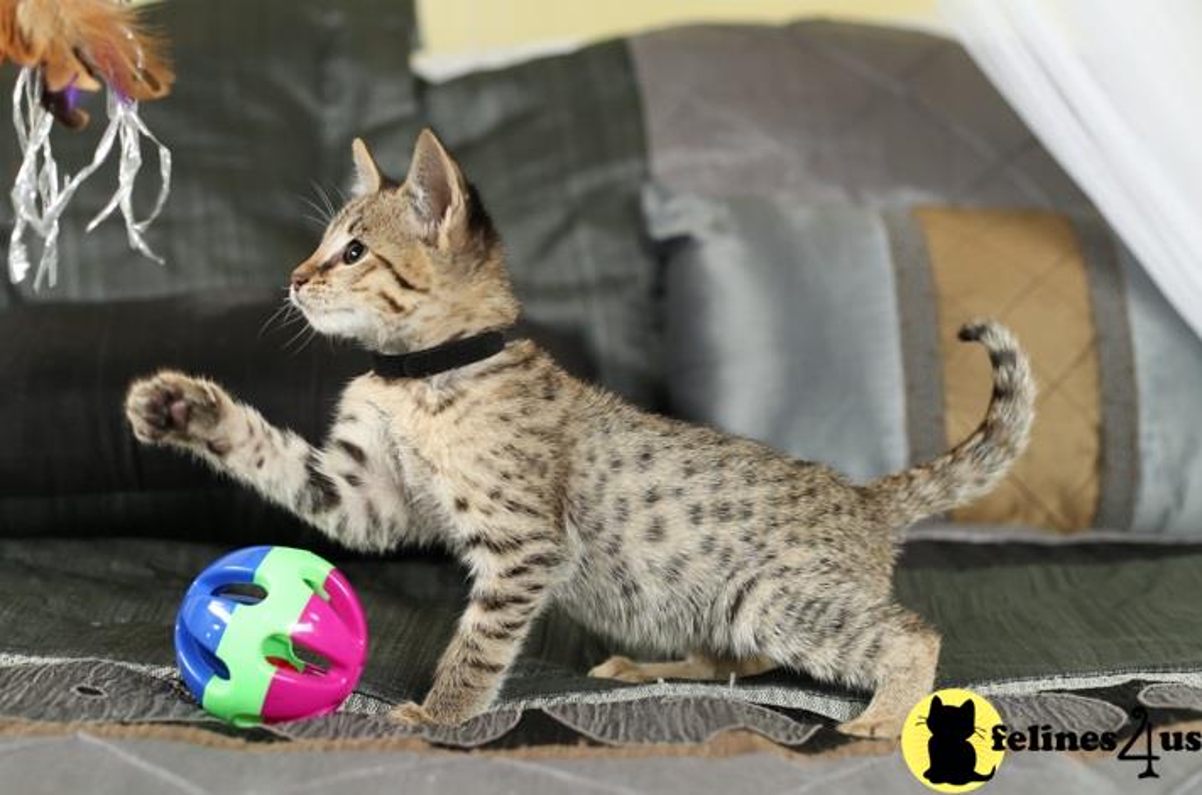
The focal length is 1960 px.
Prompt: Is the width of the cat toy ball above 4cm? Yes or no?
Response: Yes

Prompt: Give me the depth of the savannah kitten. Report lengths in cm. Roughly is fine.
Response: I'd estimate 79cm.

